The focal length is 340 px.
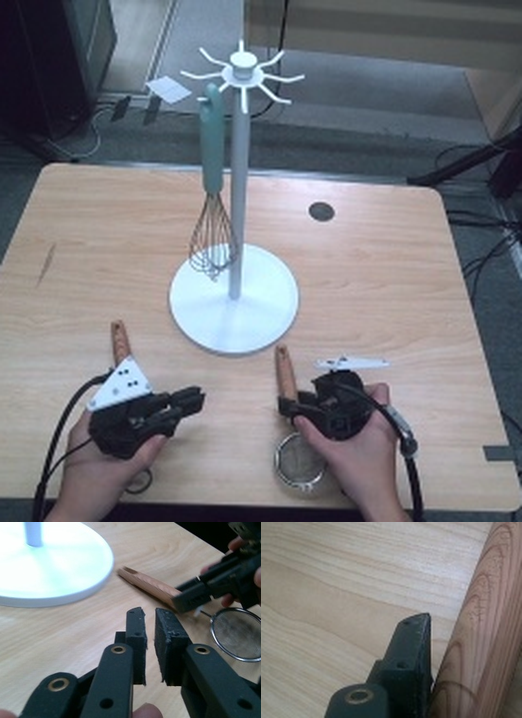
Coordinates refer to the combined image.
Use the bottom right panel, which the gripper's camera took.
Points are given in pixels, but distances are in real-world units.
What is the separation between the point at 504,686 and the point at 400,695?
0.089 feet

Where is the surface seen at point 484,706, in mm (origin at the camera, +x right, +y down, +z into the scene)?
(22, 21, 78)

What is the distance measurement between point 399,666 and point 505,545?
4.4cm

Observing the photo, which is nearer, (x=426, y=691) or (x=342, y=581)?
(x=426, y=691)

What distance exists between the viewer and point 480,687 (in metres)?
0.079

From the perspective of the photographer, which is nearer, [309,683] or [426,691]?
[426,691]

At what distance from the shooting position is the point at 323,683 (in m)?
0.150

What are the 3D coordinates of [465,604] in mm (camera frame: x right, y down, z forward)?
(20, -4, 88)

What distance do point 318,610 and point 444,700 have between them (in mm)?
96

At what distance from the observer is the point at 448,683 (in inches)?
3.26

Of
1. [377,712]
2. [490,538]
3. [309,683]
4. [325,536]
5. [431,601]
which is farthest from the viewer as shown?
[325,536]

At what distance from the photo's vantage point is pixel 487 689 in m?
0.079

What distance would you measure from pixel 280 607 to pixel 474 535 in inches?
3.99

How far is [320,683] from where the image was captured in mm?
151

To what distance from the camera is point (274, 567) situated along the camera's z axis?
0.617 ft

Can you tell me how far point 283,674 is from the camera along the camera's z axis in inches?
6.44

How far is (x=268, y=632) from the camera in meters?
0.177

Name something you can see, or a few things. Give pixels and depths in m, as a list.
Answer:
- strainer [504, 592]: 0.083 m
